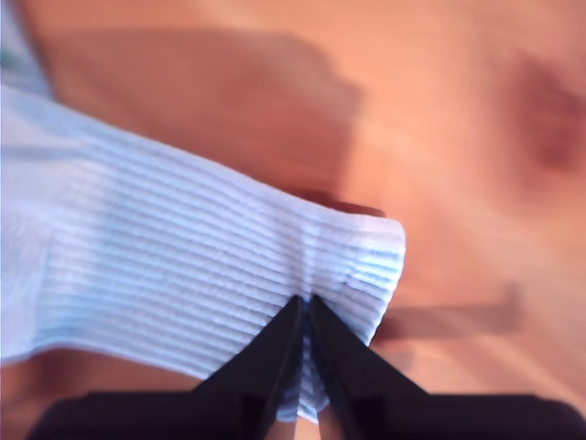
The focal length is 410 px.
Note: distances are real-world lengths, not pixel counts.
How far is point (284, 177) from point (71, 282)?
69 millimetres

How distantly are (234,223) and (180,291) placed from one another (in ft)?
0.09

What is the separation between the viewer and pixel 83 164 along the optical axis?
11.8 centimetres

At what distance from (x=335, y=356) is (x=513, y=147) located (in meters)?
0.09

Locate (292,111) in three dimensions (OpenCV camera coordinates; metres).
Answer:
(-0.002, -0.032, 0.121)

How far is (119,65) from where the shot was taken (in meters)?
0.12

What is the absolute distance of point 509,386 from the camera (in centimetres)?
14.0

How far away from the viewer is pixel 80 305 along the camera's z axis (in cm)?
12.3

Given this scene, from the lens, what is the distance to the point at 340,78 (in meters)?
0.12

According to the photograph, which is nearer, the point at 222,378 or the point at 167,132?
the point at 222,378

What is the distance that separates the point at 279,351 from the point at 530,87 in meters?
0.11

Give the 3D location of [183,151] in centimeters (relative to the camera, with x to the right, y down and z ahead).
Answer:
(-3.3, -2.0, 11.9)

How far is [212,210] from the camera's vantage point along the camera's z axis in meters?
0.12

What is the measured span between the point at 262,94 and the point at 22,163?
69 mm

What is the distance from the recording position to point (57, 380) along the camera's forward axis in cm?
12.5

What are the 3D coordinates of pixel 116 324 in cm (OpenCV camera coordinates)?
(-5.4, 3.0, 12.4)

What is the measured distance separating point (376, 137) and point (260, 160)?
0.117 feet

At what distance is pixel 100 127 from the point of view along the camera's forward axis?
11.6 cm

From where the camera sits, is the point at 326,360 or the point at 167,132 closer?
the point at 326,360

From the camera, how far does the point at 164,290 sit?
0.409 feet
